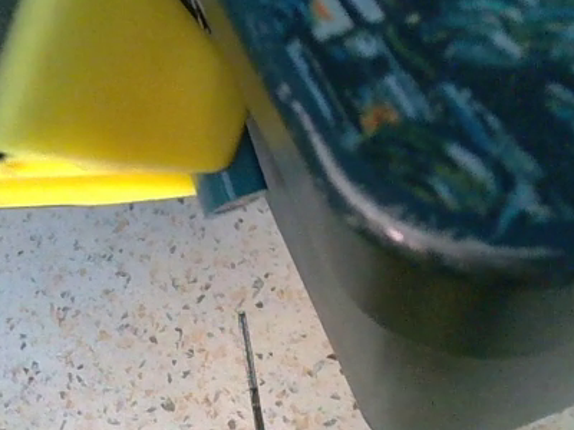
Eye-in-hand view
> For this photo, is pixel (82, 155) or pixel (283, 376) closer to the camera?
pixel (82, 155)
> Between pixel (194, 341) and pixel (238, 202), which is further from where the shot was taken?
pixel (194, 341)
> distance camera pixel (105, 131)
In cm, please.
7.4 cm
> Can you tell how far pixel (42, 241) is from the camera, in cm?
19.8 cm
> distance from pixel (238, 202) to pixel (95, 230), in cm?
10.7 cm
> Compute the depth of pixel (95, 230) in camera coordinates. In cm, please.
19.1 cm
